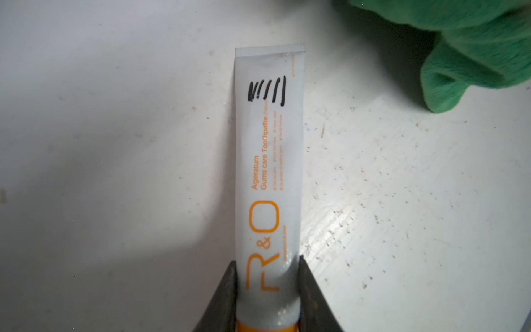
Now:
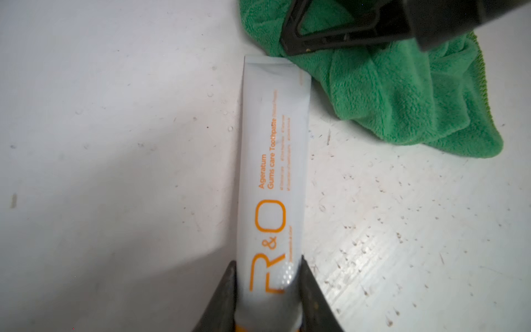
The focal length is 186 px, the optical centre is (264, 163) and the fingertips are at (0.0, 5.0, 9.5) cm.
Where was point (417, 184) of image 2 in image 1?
[394, 174]
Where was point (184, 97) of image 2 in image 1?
[181, 84]
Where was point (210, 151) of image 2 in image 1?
[212, 142]
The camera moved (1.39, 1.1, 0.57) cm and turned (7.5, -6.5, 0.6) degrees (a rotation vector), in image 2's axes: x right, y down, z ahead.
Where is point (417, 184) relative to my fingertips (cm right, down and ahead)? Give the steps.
Match in image 1: (394, 174)
Lens distortion: small
Without the rotation = (394, 174) rotated by (-7.5, 6.5, -0.6) degrees = (431, 199)
Shift in y = 199 − 184 = 15 px
Pixels from centre = 199 − 163 = 36 px
Depth = (focal length × move down − pixels from centre × move ahead) / shift = (186 × 1.1 − 36 × 0.57) / 15 = (204.6 − 20.52) / 15 = 184.08 / 15 = 12.3 cm
Right of the camera = (x − centre x) × depth / focal length = (417 − 264) × 12.3 / 186 = 10.1 cm
Down from the camera = (y − centre y) × depth / focal length = (184 − 163) × 12.3 / 186 = 1.4 cm
Offset = (right, down, depth) − fingertips = (10.1, 1.4, 12.3) − (0.0, 5.0, 9.5) = (10.1, -3.6, 2.8) cm
Between the fingers? no
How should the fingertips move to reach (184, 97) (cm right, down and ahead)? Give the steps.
Match in image 1: (181, 84)
Lens distortion: small
Without the rotation = (181, 84) rotated by (-7.5, 6.5, -0.6) degrees = (208, 115)
Shift in x = 208 − 184 = 24 px
Pixels from centre = 208 − 264 = -56 px
Depth = (focal length × move right − pixels from centre × move ahead) / shift = (186 × 1.39 − (-56) × 0.57) / 24 = (258.54 − (-31.92)) / 24 = 290.46 / 24 = 12.1 cm
Right of the camera ≈ -5.2 cm
Down from the camera ≈ -4.0 cm
Offset = (right, down, depth) − fingertips = (-5.2, -4.0, 12.1) − (0.0, 5.0, 9.5) = (-5.2, -9.0, 2.6) cm
Between the fingers? no
